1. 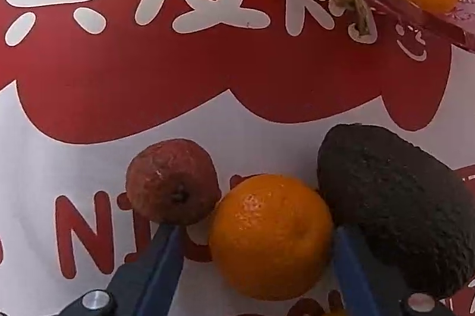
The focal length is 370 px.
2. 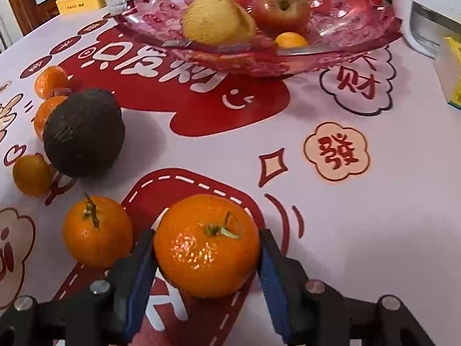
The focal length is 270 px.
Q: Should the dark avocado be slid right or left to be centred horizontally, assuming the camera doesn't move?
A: right
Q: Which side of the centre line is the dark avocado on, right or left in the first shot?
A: right
